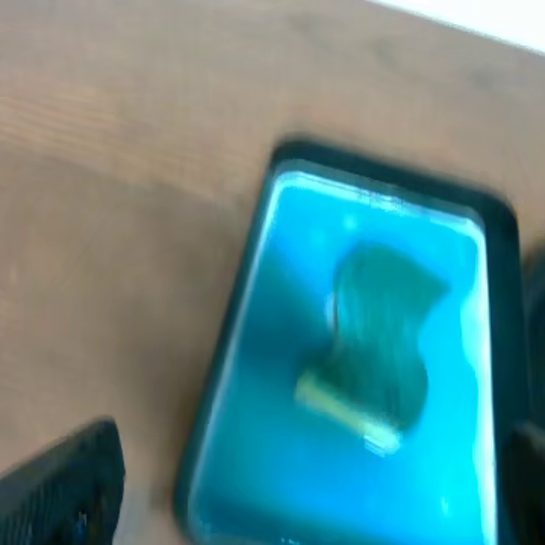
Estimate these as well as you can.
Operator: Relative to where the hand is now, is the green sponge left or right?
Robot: Right.
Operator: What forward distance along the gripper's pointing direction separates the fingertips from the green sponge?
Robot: About 150 millimeters.
